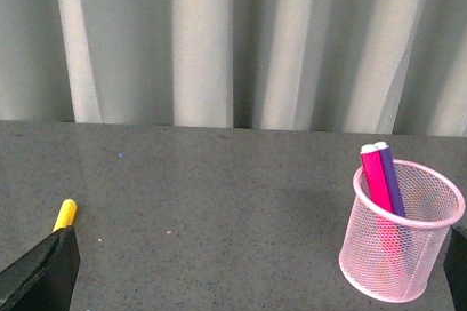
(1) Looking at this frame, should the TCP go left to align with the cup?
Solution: No.
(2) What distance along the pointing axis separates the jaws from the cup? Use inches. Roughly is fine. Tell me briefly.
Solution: Looks like 8 in.
